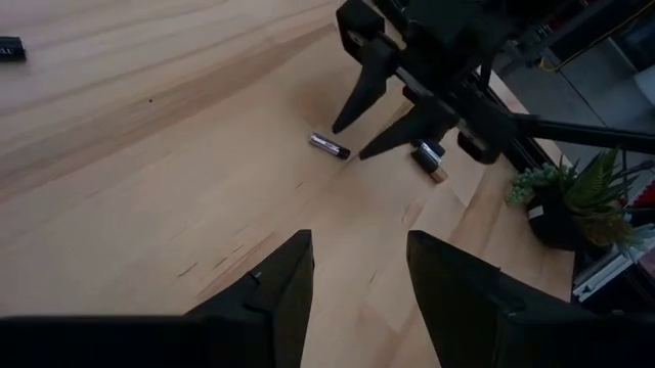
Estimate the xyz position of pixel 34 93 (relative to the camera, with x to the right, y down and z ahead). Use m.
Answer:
(-0.188, -0.059, 0.209)

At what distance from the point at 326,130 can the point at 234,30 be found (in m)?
0.131

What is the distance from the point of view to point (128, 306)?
18.9cm

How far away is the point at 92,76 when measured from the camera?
232 millimetres

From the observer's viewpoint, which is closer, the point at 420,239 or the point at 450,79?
the point at 420,239

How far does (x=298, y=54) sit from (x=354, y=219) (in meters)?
0.187

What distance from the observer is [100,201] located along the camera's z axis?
0.665 feet

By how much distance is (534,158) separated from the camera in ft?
1.640

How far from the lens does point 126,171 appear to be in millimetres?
218

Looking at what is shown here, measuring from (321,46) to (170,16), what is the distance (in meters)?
0.160

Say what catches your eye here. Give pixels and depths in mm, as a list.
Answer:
- single small battery (330,145): 316 mm

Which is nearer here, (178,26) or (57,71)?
(57,71)

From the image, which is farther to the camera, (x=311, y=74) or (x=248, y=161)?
(x=311, y=74)

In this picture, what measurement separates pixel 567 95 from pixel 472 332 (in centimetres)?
426.7

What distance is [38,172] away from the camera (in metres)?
0.193

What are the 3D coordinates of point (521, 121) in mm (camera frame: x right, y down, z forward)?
(274, -94, 470)

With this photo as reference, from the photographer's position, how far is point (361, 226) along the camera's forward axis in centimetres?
30.0

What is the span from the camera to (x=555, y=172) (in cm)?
44.4
